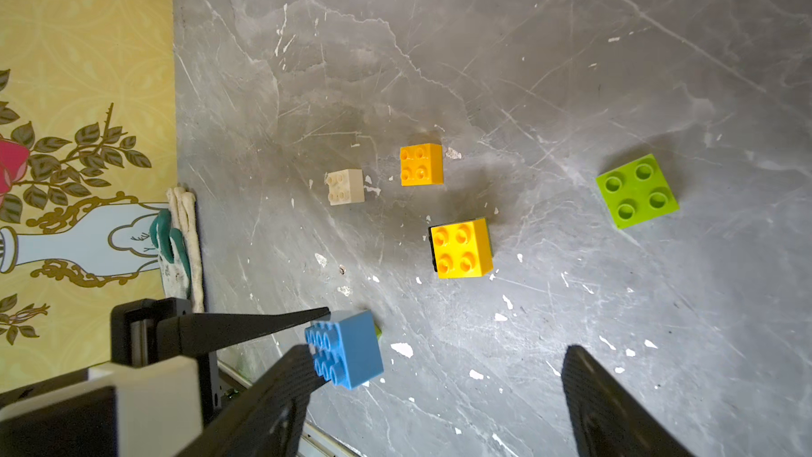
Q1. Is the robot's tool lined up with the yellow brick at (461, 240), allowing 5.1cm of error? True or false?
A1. true

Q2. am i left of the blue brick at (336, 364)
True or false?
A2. false

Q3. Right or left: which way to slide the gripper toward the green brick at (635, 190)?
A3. right

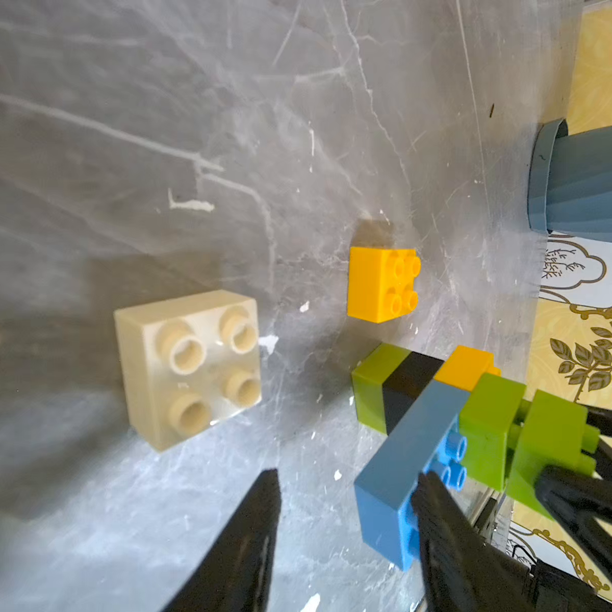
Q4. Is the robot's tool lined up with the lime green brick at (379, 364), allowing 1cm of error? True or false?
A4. false

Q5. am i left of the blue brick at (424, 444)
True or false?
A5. true

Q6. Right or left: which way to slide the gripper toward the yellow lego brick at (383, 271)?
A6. right

